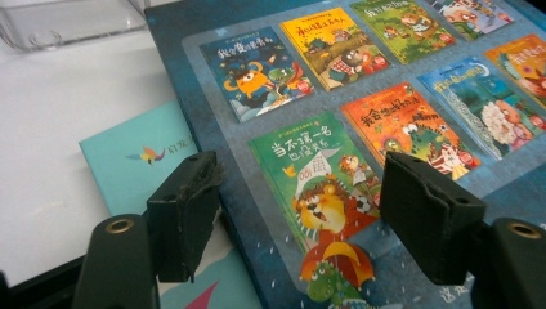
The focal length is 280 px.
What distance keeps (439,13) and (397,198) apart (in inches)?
5.55

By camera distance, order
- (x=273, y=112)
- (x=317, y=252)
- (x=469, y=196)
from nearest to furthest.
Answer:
1. (x=469, y=196)
2. (x=317, y=252)
3. (x=273, y=112)

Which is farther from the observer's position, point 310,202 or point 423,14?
point 423,14

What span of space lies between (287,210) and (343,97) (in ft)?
0.200

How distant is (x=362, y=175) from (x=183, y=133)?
0.263 feet

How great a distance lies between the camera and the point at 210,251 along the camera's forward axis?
0.103m

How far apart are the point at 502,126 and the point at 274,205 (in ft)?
0.367

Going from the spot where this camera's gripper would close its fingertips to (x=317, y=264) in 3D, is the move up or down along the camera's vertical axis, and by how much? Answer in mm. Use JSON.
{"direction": "down", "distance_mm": 30}

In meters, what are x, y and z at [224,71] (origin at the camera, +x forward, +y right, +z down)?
(0.134, -0.023, -0.040)

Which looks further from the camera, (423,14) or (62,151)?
(423,14)

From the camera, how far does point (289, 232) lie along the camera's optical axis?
3.95 inches

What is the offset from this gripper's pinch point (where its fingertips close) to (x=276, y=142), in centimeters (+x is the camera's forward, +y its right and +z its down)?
(0.4, -0.8, -1.3)

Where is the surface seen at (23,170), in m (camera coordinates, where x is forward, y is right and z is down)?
(0.122, -0.110, 0.007)

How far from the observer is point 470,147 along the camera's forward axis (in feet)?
0.396

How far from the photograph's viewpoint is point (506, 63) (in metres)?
0.147

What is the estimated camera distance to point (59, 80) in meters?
0.155

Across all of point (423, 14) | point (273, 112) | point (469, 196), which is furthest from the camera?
point (423, 14)

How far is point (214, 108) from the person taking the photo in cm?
12.4

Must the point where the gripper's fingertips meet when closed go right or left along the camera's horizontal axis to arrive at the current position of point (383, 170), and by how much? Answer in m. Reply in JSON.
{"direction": "right", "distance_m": 0.035}

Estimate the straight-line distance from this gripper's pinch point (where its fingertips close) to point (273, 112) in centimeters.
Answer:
3.0

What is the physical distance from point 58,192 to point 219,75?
8.7cm

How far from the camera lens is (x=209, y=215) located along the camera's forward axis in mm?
83

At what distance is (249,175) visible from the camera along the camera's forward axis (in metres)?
0.109

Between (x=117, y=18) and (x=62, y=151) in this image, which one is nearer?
(x=62, y=151)

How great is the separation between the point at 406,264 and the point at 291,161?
0.054 meters

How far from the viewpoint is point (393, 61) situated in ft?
0.471

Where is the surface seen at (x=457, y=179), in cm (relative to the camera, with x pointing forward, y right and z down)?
(10.5, 7.0, 0.9)
